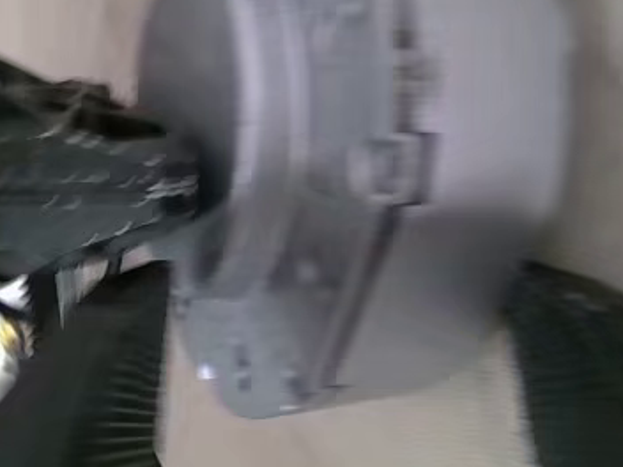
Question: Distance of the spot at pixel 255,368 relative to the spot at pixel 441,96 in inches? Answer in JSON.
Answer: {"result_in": 2.1}

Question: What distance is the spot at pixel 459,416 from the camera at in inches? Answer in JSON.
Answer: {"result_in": 4.5}

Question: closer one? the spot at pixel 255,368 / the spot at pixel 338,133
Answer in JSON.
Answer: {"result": "spot at pixel 338,133"}

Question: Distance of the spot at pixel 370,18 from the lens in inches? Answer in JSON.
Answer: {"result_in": 3.2}

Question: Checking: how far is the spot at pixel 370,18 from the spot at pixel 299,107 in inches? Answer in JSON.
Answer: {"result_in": 0.7}

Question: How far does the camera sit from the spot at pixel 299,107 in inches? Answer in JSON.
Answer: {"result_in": 3.7}

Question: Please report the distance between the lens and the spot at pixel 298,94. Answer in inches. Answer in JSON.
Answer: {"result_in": 3.7}

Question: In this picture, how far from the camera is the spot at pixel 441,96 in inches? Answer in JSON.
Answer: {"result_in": 3.2}

